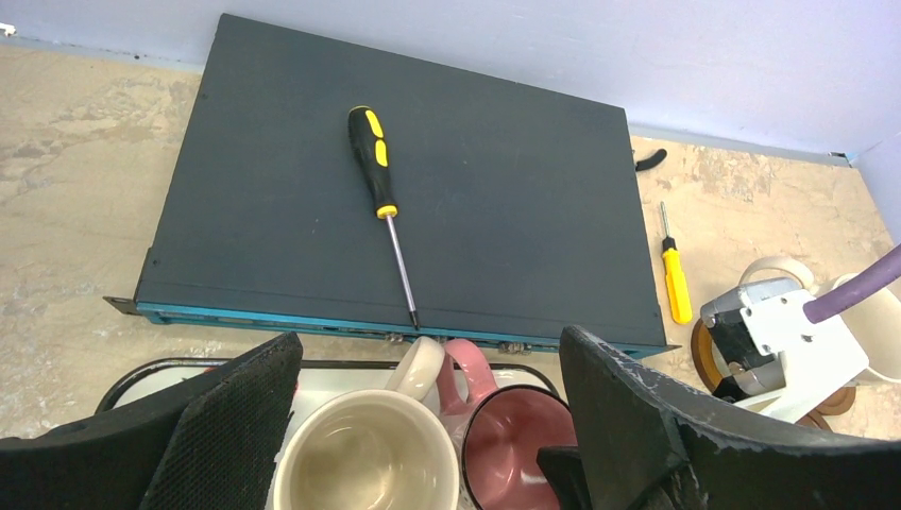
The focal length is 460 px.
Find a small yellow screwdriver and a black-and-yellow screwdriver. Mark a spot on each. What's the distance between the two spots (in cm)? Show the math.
Small yellow screwdriver: at (677, 286), depth ≈ 50.0 cm
Black-and-yellow screwdriver: at (364, 126), depth ≈ 39.1 cm
Gap across the image ≈ 35.2 cm
Depth gap = 50.0 − 39.1 = 10.9 cm
Straight-line distance = √(gap across the image² + depth gap²) = √(35.2² + 10.9²) = 36.8 cm
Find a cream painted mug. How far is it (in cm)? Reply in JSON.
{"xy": [871, 318], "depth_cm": 40.4}
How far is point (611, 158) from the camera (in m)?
0.501
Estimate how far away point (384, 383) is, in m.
0.375
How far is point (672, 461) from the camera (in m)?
0.075
